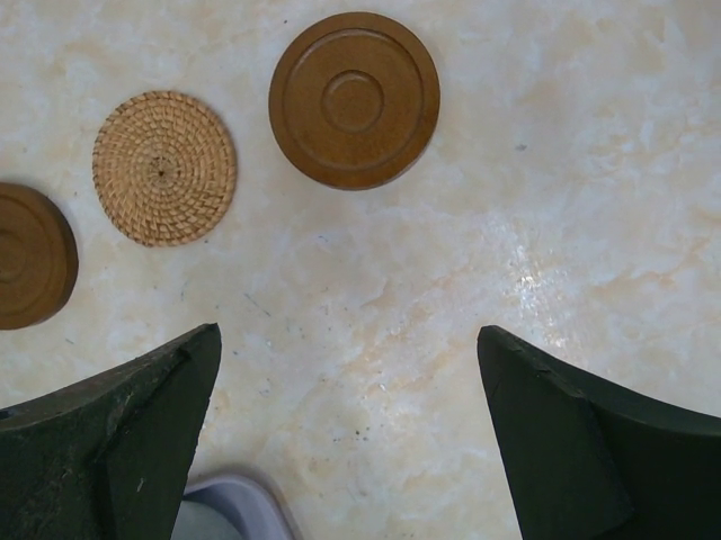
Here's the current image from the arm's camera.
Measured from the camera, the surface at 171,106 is 30 cm away.
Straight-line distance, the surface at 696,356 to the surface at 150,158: 38 cm.
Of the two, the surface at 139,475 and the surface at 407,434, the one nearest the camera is the surface at 139,475.
